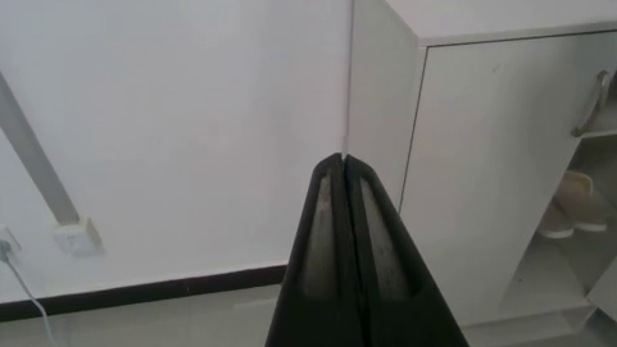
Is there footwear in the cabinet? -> Yes, on a shelf.
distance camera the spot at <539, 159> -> 571 mm.
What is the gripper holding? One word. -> Nothing
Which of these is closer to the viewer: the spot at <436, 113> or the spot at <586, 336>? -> The spot at <436, 113>.
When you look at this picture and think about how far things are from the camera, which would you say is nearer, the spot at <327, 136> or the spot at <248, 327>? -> The spot at <327, 136>.
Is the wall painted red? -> No, it's white.
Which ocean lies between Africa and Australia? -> The Indian Ocean lies between Africa and Australia.
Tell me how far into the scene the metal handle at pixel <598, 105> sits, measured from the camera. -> 508 mm.
